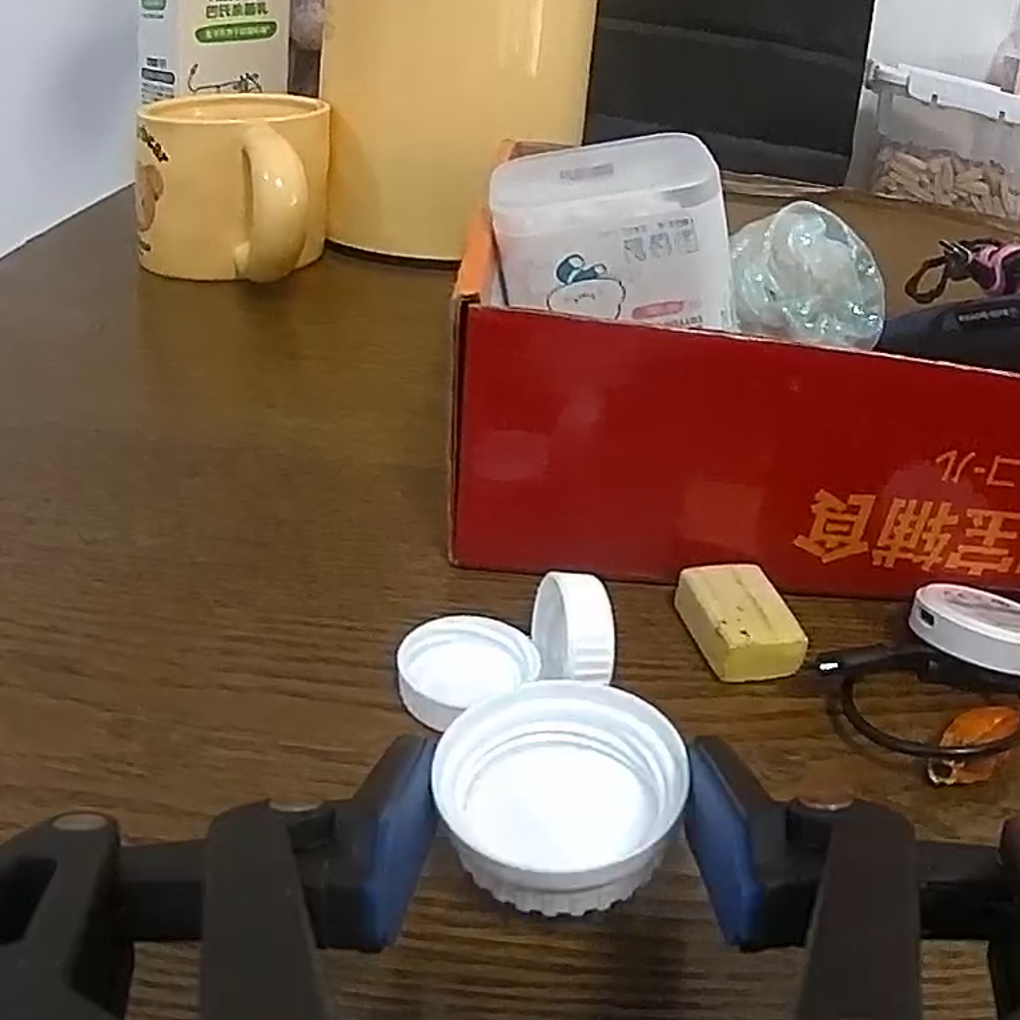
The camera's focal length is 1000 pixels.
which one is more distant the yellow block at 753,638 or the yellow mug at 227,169 the yellow mug
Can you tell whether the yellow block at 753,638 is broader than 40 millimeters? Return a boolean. false
